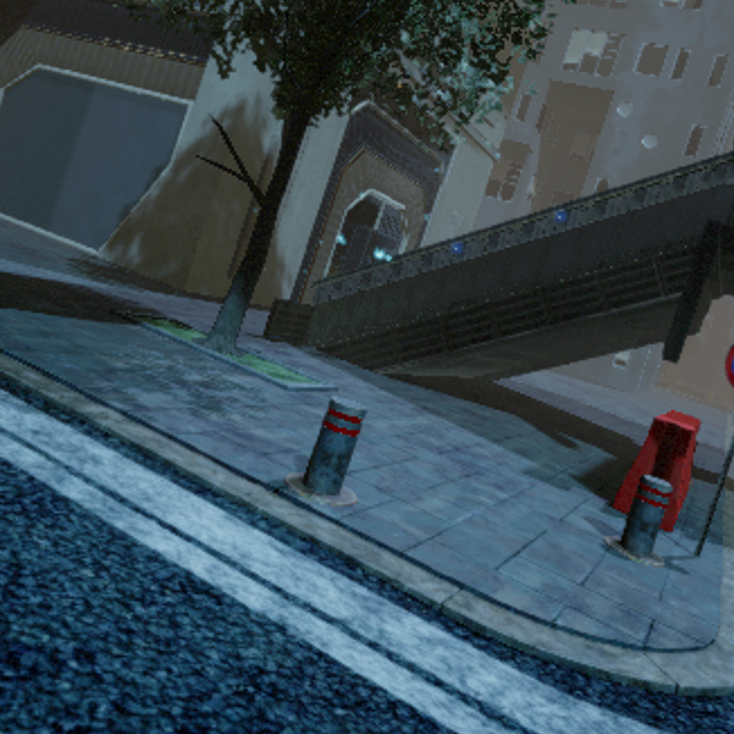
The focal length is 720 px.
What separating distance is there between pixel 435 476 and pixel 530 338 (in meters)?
4.59

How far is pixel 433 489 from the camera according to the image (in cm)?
529

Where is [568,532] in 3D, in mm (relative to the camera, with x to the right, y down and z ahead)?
(1488, 1185, 5306)

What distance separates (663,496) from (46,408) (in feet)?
13.8

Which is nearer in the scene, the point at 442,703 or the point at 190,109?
the point at 442,703

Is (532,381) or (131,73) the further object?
(532,381)

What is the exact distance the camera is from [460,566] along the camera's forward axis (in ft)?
13.0

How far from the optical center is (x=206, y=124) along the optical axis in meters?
12.7

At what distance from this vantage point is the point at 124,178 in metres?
13.6

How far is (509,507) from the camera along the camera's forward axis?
17.9 ft

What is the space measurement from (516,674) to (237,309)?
553cm

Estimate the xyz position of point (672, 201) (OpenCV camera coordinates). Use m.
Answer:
(3.85, -2.09, 8.61)

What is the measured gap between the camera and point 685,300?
7.65 metres

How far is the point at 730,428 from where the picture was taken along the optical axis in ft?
87.9

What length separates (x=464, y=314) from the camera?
9742 mm

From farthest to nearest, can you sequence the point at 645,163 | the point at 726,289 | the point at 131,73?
the point at 645,163, the point at 131,73, the point at 726,289

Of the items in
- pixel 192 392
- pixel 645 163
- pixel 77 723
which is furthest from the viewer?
pixel 645 163

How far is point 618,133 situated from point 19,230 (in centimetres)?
2381

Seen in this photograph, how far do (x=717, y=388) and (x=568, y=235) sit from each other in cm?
6257

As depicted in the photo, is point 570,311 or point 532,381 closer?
point 570,311

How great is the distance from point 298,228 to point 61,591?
42.1ft

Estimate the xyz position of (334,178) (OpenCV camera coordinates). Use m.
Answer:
(-0.67, -4.16, 15.52)

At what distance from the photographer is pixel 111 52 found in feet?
45.4
